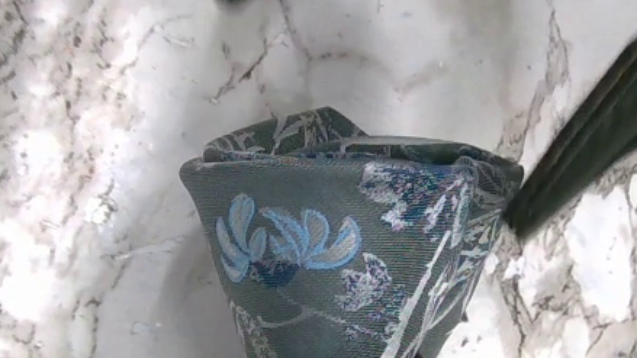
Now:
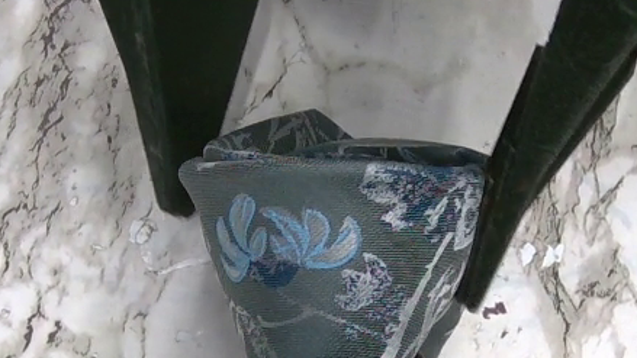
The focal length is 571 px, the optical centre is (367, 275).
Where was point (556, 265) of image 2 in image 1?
[516, 278]
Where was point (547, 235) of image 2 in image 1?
[510, 247]
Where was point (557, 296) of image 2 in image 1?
[516, 308]
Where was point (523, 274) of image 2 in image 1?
[485, 284]
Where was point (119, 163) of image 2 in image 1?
[78, 132]
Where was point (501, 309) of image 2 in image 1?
[463, 317]
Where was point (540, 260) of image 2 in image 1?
[502, 271]
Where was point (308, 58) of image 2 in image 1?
[290, 42]
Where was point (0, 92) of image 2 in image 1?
out of view
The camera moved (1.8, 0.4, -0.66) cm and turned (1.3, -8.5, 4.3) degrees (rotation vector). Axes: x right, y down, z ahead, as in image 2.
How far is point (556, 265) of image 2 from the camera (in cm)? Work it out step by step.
Same point in image 1: (516, 278)
Lens distortion: small
Without the rotation = (516, 278) rotated by (-1.3, 8.5, -4.3) degrees = (611, 276)
Parallax in x = 611 − 556 = 55 px
Pixels from centre = 611 − 367 = 244 px
Depth = (focal length × move right − pixels from centre × move ahead) ÷ parallax = (571 × 1.8 − 244 × (-0.66)) ÷ 55 = (1027.8 − (-161.04)) ÷ 55 = 1188.84 ÷ 55 = 21.6 cm
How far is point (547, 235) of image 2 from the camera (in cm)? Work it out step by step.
Same point in image 1: (510, 247)
Lens distortion: small
Without the rotation = (510, 247) rotated by (-1.3, 8.5, -4.3) degrees = (602, 244)
Parallax in x = 602 − 547 = 55 px
Pixels from centre = 602 − 367 = 235 px
Depth = (focal length × move right − pixels from centre × move ahead) ÷ parallax = (571 × 1.8 − 235 × (-0.66)) ÷ 55 = (1027.8 − (-155.1)) ÷ 55 = 1182.9 ÷ 55 = 21.5 cm
